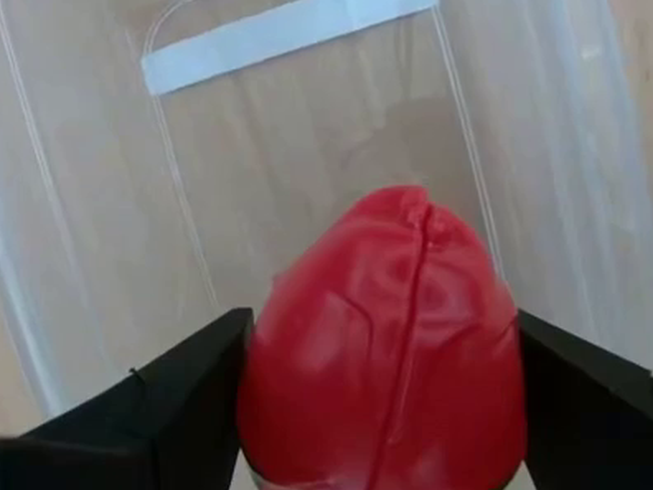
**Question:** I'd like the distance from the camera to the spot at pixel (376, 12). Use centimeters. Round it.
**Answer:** around 13 cm

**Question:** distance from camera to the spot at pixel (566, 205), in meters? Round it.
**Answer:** around 0.13 m

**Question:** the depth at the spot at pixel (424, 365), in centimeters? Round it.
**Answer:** around 8 cm

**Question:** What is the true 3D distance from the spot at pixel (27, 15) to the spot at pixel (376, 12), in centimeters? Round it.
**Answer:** around 10 cm

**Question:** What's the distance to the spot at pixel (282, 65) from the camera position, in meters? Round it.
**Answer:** around 0.14 m

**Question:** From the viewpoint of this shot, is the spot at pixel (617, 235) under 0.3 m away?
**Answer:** yes

